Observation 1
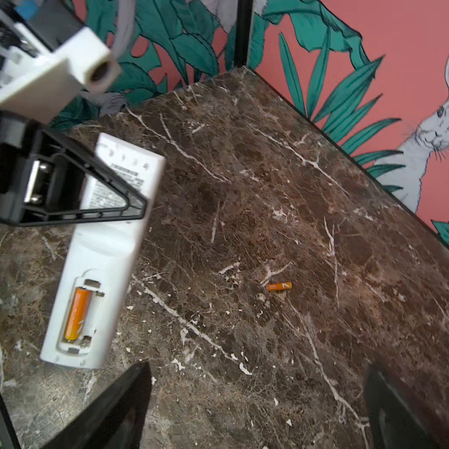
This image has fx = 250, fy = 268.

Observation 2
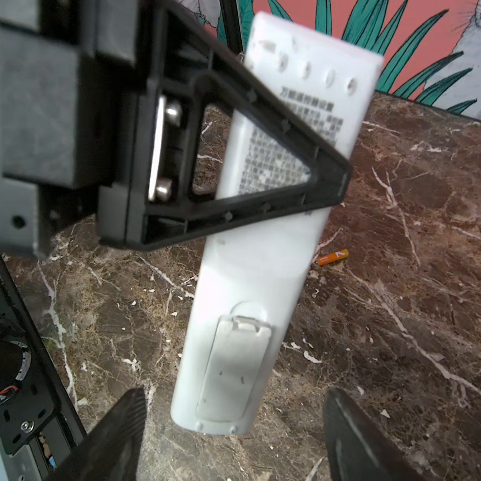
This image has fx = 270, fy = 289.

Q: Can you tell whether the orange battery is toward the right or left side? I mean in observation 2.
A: Right.
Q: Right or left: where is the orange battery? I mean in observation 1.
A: Left.
